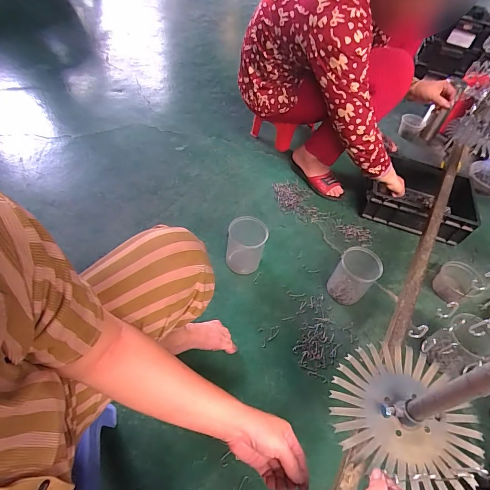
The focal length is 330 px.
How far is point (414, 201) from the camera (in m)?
1.105
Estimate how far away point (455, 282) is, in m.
0.933
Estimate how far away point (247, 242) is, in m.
0.867
